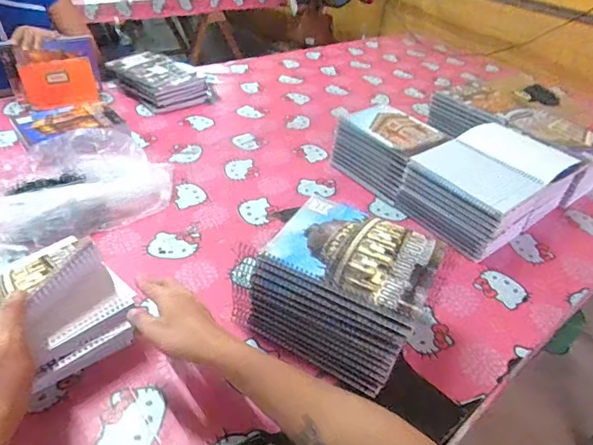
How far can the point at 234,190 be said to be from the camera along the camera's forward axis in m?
0.863

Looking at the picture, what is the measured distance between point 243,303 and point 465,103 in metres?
0.752

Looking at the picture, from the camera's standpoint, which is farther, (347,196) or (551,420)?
(551,420)

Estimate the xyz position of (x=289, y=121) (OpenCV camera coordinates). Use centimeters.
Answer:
(-1.9, -27.7, 113.5)

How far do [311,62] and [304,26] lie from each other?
118.8 cm

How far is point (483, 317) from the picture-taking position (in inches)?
25.52

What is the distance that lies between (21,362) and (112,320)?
0.389 feet

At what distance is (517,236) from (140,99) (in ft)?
3.183

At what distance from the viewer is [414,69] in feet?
5.114

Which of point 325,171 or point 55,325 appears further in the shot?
point 325,171

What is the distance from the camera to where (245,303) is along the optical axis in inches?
22.56

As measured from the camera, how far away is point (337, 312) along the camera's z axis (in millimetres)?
480

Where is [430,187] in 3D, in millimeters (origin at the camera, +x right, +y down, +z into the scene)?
(247, -65, 758)

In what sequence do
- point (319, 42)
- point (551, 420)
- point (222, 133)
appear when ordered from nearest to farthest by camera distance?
point (222, 133)
point (551, 420)
point (319, 42)

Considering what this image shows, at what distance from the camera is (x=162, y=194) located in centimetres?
82.3

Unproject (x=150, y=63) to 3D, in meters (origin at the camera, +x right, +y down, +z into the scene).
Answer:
(-0.404, -0.441, 1.166)

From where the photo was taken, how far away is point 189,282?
65.9 centimetres

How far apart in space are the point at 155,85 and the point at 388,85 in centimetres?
73.7

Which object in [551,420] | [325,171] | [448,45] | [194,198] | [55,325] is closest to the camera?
[55,325]

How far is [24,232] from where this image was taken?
67.3 centimetres

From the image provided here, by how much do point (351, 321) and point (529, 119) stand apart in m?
0.778

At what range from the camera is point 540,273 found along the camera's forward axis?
0.736 metres

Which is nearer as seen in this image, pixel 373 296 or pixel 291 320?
pixel 373 296
